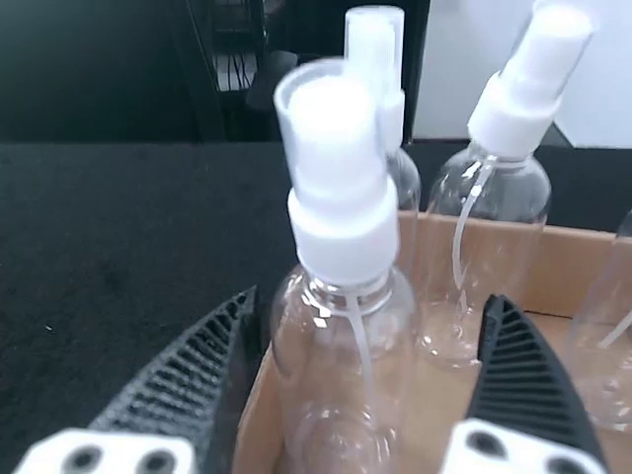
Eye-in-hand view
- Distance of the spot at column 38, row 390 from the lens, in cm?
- 19.7 cm
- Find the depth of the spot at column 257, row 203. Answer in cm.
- 28.3 cm
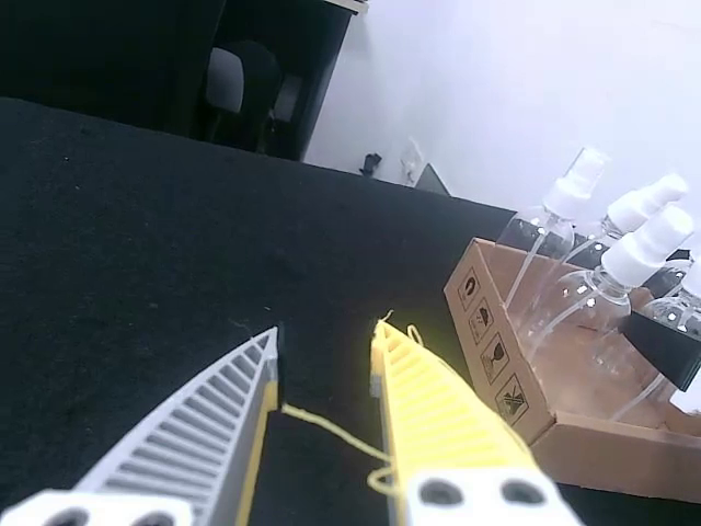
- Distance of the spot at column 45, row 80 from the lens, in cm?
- 65.0 cm
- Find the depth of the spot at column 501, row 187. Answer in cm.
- 118.4 cm
